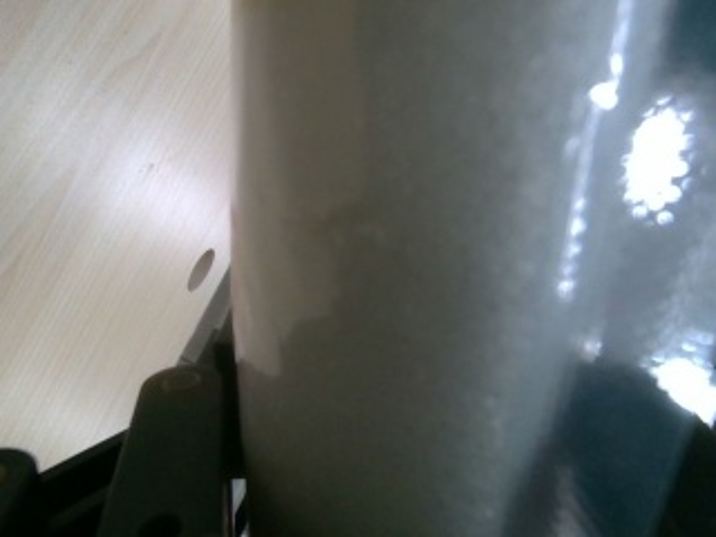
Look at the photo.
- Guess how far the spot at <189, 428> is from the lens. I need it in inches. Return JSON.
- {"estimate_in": 2.6}
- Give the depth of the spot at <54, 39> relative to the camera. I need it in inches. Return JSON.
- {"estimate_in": 7.4}
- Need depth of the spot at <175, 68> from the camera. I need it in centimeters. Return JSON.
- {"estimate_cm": 27.4}
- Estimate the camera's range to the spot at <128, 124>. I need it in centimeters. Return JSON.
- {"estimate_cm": 26.2}
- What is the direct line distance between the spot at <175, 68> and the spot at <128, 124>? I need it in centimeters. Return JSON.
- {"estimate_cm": 4.3}
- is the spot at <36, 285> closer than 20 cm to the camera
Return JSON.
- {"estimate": false}
